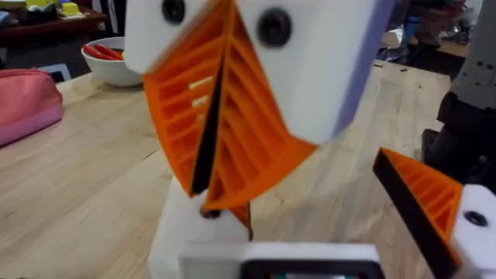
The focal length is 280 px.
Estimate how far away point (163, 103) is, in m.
0.133
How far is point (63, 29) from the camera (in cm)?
129.3
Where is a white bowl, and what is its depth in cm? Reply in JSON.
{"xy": [111, 70], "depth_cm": 54.5}
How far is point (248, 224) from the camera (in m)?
0.132
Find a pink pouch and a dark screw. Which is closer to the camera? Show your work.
Pink pouch: pixel (29, 94), depth ≈ 43.9 cm
Dark screw: pixel (274, 22), depth ≈ 9.1 cm
Depths: 9.1 < 43.9
Closer: dark screw
